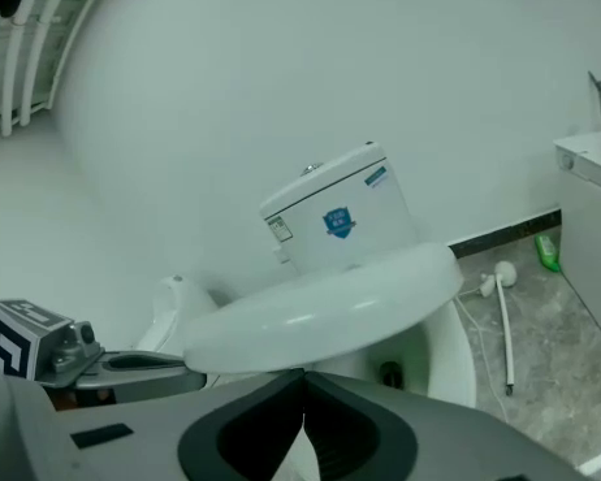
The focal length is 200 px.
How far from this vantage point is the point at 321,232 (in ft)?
1.562

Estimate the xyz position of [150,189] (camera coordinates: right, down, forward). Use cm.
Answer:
(-87.2, -33.2, 101.1)

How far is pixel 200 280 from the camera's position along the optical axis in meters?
1.247

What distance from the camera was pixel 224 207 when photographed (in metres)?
0.978

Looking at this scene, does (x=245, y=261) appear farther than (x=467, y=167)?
Yes

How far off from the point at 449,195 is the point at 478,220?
0.199m

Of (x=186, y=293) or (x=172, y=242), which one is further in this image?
(x=172, y=242)

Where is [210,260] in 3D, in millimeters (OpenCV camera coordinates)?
(-558, 112, 1157)

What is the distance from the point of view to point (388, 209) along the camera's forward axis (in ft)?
1.397

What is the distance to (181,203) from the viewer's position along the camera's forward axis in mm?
1014

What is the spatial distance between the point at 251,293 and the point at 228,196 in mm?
615

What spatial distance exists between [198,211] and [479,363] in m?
1.384

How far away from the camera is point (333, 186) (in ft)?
1.398

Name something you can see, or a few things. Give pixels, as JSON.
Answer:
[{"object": "bowl", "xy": [437, 355]}]

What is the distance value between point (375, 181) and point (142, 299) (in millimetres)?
1756

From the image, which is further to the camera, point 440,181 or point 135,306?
point 135,306

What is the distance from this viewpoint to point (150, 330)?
91.5 centimetres

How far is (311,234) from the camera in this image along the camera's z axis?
0.486 metres
